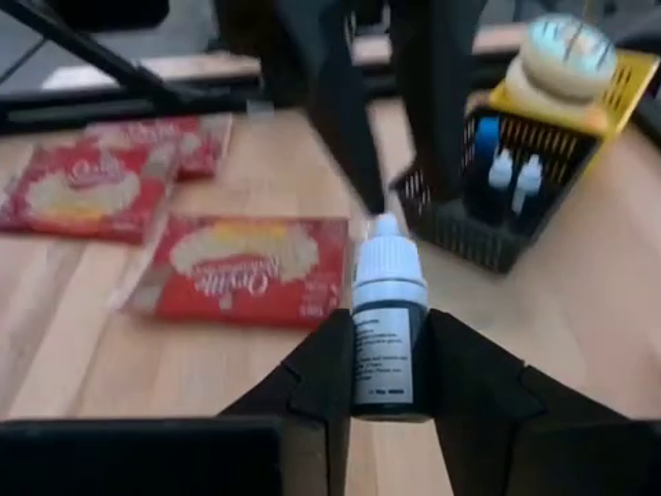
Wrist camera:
Is the spot at <346, 101> further away from the camera than the spot at <30, 295>? Yes or no?
No
For the spot at <412, 84> and the spot at <57, 200>, which is farther from the camera?
The spot at <57, 200>
Checking: how far is the yellow basket at <634, 83> from my camera right now?
About 0.401 m
the depth at the spot at <497, 218>?
About 0.368 m
The spot at <124, 190> — depth?
About 0.415 m
dist the spot at <412, 84> to the yellow basket at <634, 83>?
About 0.391 m
I'd like to know the distance between the spot at <124, 190> and the spot at <346, 101>.
About 0.362 m
